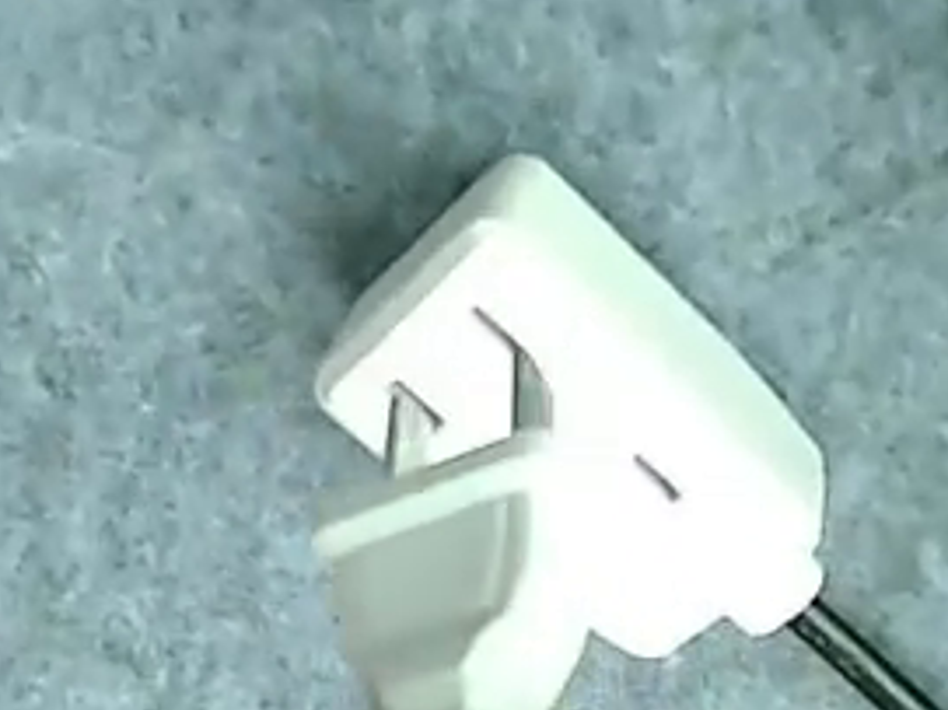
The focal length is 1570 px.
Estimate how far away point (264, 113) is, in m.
0.166
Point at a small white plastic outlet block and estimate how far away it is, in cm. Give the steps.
Location: (704, 477)
Edge pixels: (405, 255), (779, 628)
Apparent size = √((779 − 405)² + (628 − 255)²) = 528 px
True size ≈ 5.6 cm
Distance from the camera = focal length × true size ÷ apparent size = 1570 × 5.6 ÷ 528 = 16.7 cm
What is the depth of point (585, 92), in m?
0.159
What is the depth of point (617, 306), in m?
0.151
